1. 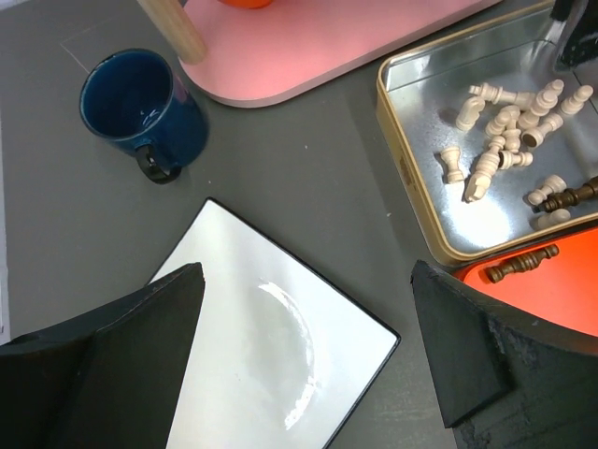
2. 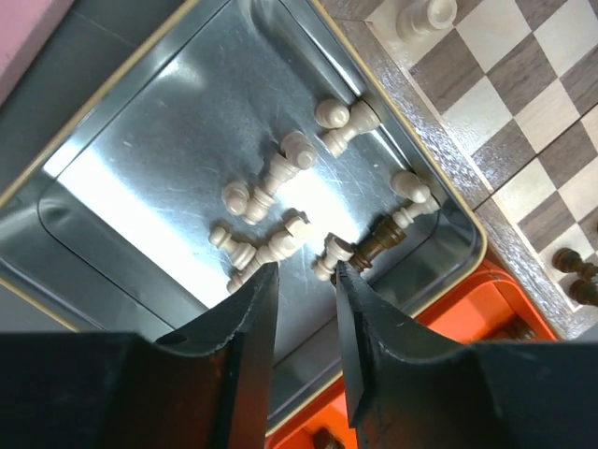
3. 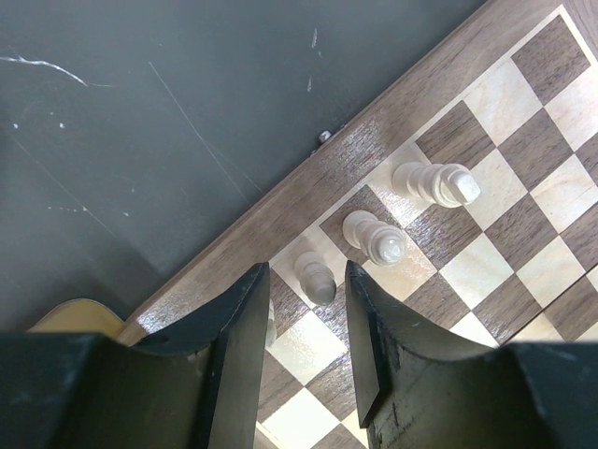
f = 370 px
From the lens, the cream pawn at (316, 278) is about 0.153 m away.
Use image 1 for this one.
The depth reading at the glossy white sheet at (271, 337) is 0.315 m.
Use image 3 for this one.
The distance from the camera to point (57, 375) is 0.033 m.
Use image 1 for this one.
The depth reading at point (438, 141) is 0.341 m.
